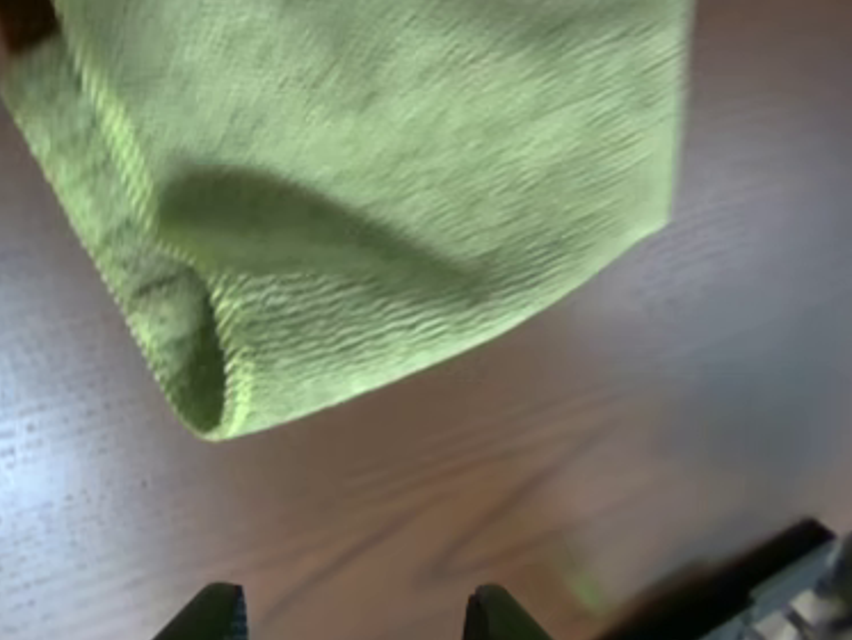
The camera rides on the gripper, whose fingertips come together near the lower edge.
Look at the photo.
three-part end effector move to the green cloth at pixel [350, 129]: right by 0.1 cm, up by 4.7 cm and forward by 8.8 cm
